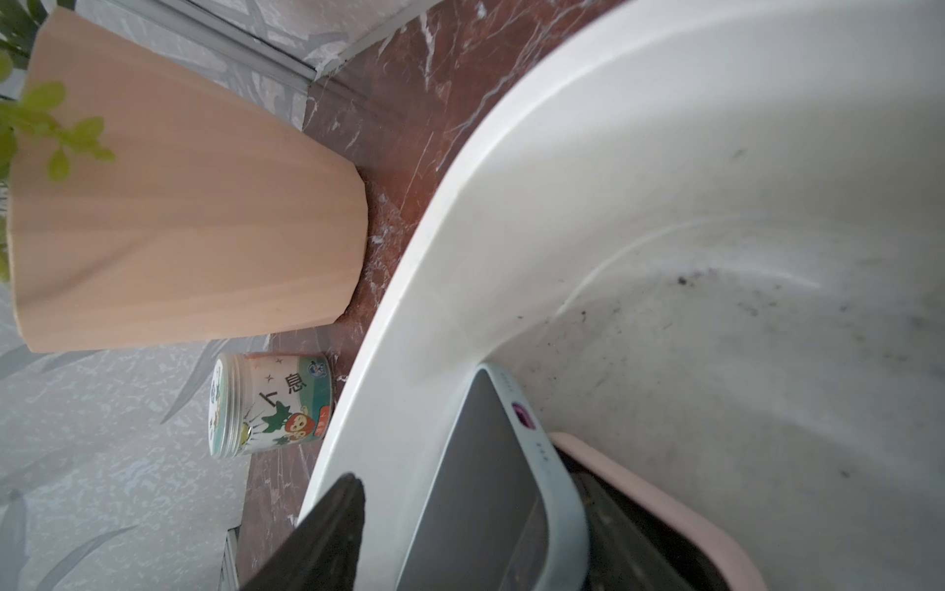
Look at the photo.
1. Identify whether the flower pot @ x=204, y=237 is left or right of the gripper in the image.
Left.
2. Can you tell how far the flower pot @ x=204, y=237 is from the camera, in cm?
19.7 cm.
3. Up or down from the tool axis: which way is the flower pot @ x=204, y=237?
Up.
